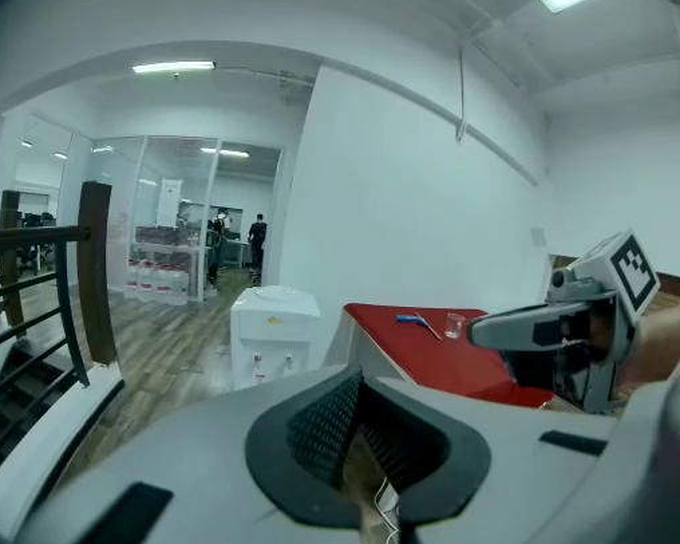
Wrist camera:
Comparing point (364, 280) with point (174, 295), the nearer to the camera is point (364, 280).
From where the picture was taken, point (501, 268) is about 5ft away.
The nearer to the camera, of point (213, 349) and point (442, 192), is point (442, 192).
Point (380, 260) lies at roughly 4ft from the camera.
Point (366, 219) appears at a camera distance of 4ft.
